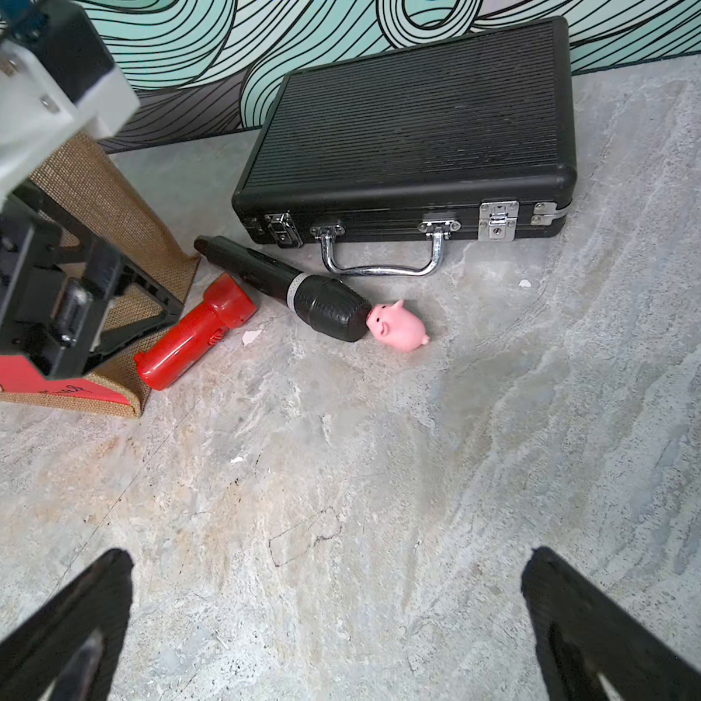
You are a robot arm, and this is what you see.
* **fingertip plane to the tiny pink pig (cm):** 22
* **the black case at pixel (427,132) offset left or right of the jaws (cm):** right 9
* **EE-frame vertical error the black case (cm):** up 9
* **fingertip plane to the black case (cm):** 34
